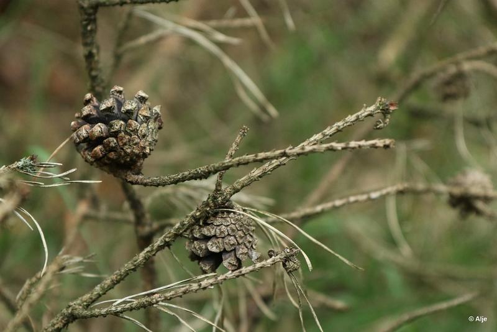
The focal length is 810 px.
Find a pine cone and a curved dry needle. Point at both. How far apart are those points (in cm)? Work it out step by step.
Pine cone: at (117, 131), depth ~ 31.7 cm
Curved dry needle: at (309, 237), depth ~ 32.4 cm
Difference across the image ~ 8.7 cm
Depth difference = 32.4 - 31.7 = 0.7 cm
Straight-line distance = sqrt(difference across the image**2 + depth difference**2) = sqrt(8.7**2 + 0.7**2) = 8.7 cm
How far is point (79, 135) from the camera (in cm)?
31.7
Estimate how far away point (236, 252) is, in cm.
31.8
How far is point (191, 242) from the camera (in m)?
0.32
